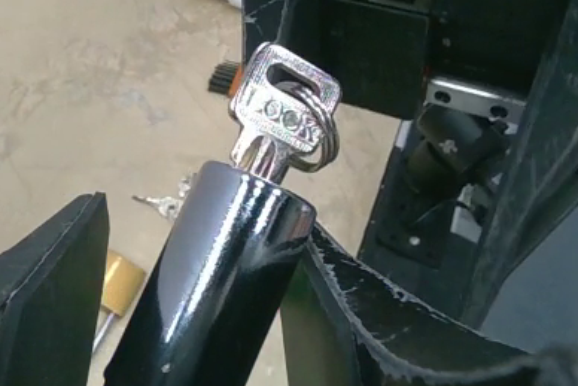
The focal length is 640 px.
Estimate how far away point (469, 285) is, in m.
0.171
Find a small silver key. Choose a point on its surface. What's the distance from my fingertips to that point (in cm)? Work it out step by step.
Where the fingertips would meet: pixel (190, 212), depth ≈ 14.8 cm
Small silver key: pixel (282, 115), depth ≈ 11.2 cm
Forward = object depth − fingertip depth = 11.2 − 14.8 = -3.6 cm
Right of the fingertips ≈ 1.8 cm
Down from the fingertips ≈ -2.3 cm
Straight-line distance = √(forward² + right² + down²) = √((-3.6)² + 1.8² + (-2.3)²) = 4.6 cm
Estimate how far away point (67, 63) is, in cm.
69.8
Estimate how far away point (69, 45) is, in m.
0.713
